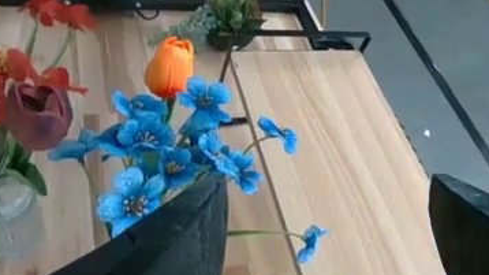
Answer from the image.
Input: To set a sponge in the opposite half of the image from the vase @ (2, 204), should the robot put it in the left or right half?
A: right B: left
Output: A
Input: Hit the vase sideways toward the farthest side edge of the frame. Which way is that, right or left?
A: right B: left
Output: A
